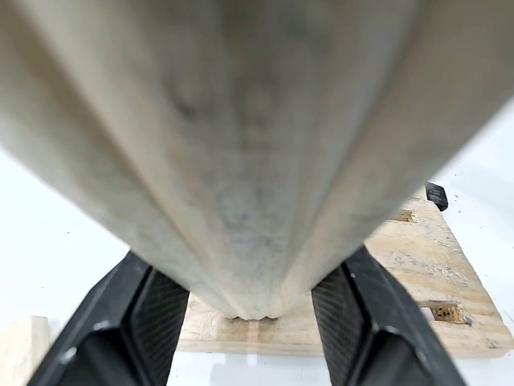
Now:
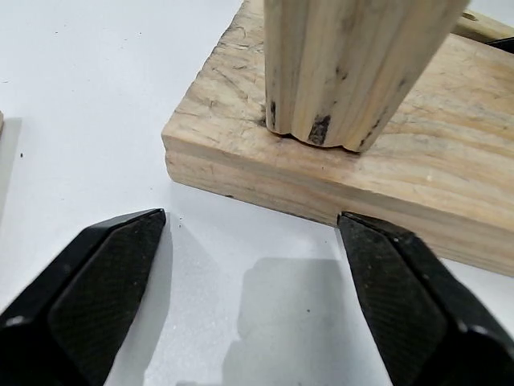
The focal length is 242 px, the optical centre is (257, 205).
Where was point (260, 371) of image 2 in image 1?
out of view
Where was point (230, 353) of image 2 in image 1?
out of view
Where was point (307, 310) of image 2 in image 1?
out of view
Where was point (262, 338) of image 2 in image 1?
out of view
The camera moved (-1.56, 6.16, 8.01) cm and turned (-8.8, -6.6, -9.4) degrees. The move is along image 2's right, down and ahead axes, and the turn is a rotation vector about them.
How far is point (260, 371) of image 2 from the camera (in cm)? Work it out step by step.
Same point in image 1: out of view, so can't triangulate
Depth by eye ~ 7.8 cm
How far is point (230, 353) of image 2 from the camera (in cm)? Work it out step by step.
Same point in image 1: out of view, so can't triangulate
Depth by eye ~ 7.9 cm
